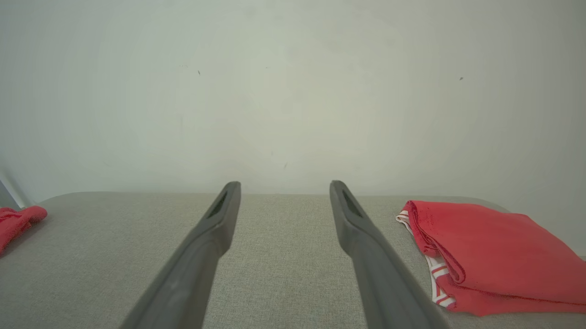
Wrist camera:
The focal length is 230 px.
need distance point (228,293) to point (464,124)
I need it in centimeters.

53.2

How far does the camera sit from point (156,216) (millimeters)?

382

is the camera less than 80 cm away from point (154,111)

Yes.

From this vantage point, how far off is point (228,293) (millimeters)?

243

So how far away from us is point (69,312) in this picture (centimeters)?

22.8

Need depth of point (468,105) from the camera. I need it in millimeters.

444

